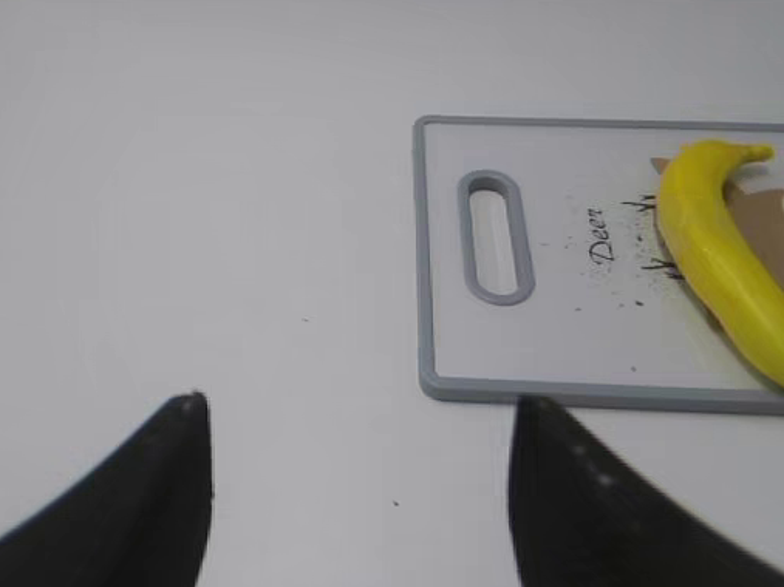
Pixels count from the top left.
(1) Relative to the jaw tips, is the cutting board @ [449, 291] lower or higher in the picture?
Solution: higher
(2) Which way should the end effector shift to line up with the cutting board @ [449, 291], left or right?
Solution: right
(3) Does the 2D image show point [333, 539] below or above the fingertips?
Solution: below
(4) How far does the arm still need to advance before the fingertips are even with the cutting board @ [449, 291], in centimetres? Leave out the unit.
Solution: 30.0
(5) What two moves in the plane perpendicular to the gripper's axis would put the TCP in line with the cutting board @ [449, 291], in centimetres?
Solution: right 5.6 / down 10.2
